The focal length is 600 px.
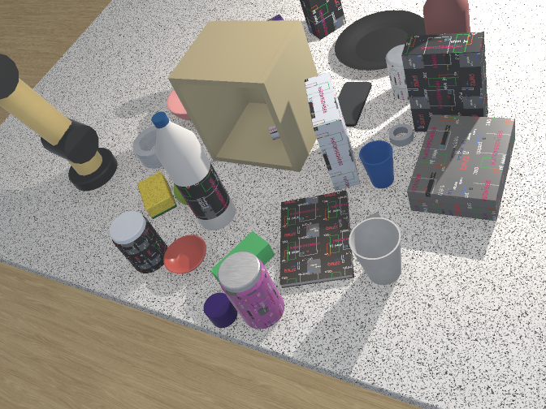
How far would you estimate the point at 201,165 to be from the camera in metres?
1.208

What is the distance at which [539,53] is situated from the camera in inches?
54.17

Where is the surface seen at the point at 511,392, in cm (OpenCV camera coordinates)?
(37.0, 29.2, 93.9)

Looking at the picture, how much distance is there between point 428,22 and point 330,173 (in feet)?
1.185

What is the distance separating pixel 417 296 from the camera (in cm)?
108.8

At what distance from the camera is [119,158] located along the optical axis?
160.4 cm

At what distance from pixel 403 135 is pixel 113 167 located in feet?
2.440

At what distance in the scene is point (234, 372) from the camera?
6.723ft

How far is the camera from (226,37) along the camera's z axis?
4.329 ft

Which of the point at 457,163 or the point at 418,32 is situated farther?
the point at 418,32

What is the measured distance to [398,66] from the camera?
4.380ft

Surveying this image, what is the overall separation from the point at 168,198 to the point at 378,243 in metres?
0.520

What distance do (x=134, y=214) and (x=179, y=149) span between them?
0.197 metres

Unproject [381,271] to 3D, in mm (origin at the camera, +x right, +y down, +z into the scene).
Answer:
(193, 120, 1074)

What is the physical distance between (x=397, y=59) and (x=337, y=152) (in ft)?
0.955

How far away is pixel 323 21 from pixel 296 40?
1.338 feet

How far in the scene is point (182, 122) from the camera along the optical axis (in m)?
1.618

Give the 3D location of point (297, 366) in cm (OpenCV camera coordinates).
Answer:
(8.2, 53.9, 199.5)

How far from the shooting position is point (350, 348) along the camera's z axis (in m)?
1.064
